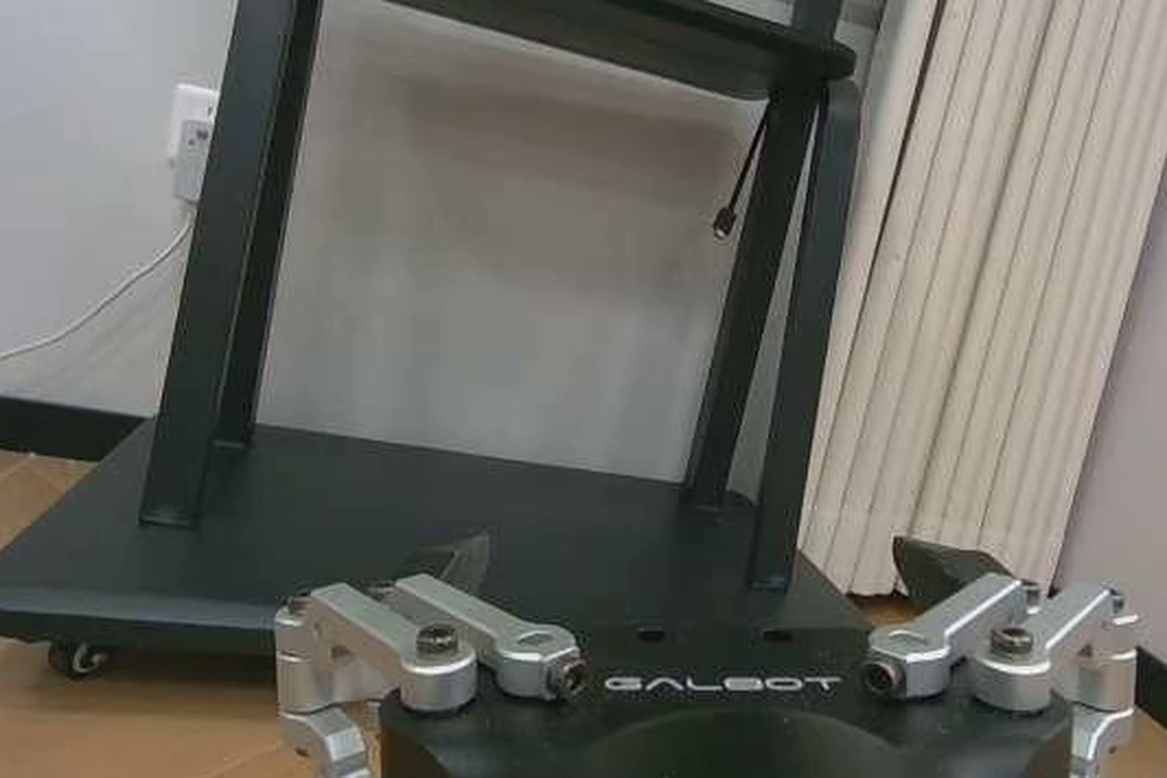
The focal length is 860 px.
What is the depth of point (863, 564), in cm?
101.2
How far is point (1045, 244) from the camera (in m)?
0.998
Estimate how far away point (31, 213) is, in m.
0.910
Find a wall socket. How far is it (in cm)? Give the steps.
Position in the image: (195, 104)
Edges: (178, 195), (198, 85)
Size in pixels = √((198 - 178)² + (195 - 85)²) = 112 px
Actual size ≈ 12.2 cm
Distance = focal length · actual size / size in pixels = 860 · 12.2 / 112 = 93.7 cm
